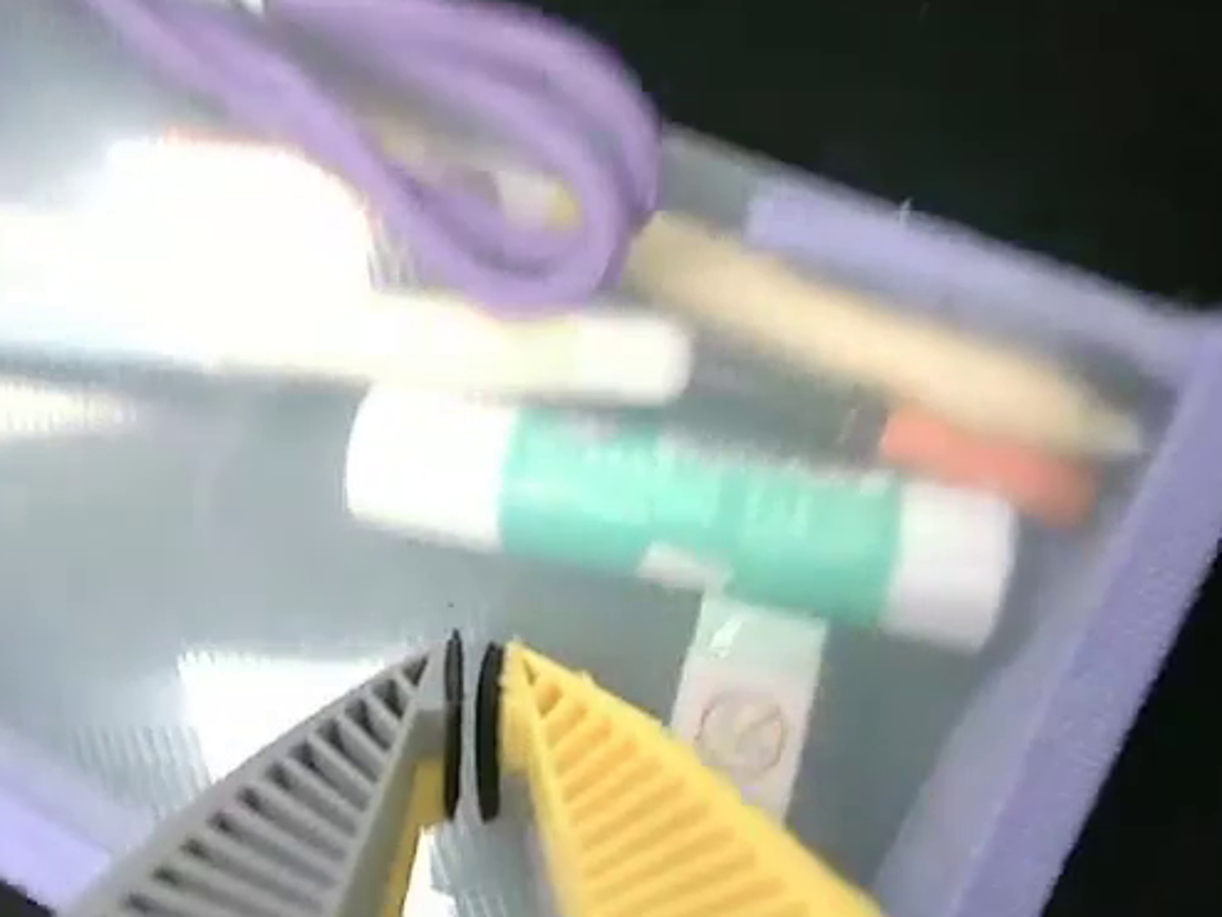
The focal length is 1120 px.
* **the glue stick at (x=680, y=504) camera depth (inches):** 6.5
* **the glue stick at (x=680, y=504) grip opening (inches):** 0.9
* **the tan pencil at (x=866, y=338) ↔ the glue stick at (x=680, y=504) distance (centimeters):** 3.7
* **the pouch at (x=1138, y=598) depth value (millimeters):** 148
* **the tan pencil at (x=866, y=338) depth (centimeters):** 16.6
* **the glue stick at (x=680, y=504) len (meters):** 0.099
